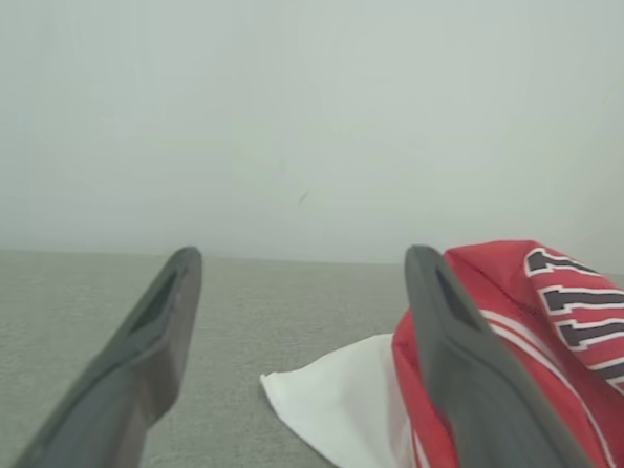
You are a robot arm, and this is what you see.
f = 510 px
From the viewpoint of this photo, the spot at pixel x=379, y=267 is 48.1 centimeters away.
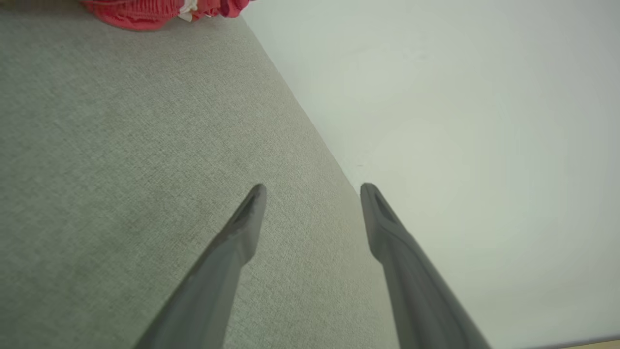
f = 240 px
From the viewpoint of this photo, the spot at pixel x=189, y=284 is 6.2 centimeters away.
